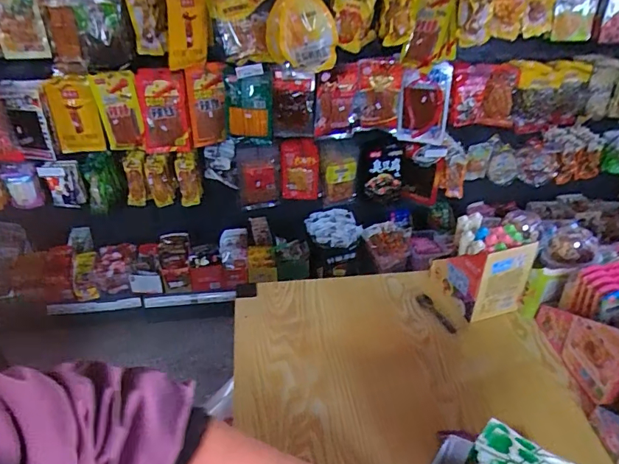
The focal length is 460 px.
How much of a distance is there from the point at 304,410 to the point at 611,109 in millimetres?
1931

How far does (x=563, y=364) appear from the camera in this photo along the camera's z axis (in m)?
0.768

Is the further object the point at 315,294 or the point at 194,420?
the point at 315,294

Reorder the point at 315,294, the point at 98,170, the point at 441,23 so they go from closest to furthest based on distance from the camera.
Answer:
the point at 315,294
the point at 441,23
the point at 98,170

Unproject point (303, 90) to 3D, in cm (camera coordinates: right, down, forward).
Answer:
(-2.2, -49.4, 162.4)

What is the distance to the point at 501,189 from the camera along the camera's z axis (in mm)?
2050

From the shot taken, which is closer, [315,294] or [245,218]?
[315,294]

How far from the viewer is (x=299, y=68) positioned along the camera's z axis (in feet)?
5.162

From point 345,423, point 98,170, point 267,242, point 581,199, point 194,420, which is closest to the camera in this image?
point 194,420

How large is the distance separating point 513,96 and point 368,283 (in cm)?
125.4

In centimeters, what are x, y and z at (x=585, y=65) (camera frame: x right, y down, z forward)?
(107.3, -64.6, 180.4)

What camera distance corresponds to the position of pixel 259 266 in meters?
1.963

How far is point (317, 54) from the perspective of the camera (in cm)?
157.9

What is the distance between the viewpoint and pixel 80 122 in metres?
1.731

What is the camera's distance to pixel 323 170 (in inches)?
72.86

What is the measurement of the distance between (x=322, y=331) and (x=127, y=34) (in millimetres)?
1257

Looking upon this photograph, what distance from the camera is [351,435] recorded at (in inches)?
27.13

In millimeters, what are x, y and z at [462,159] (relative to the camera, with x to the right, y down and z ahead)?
(620, -294, 1881)

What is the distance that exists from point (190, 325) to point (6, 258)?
0.770 m

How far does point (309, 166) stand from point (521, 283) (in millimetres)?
1134

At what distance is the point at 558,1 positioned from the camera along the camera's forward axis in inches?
63.57

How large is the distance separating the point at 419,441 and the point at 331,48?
1316 mm

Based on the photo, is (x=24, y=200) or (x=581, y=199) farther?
(x=581, y=199)
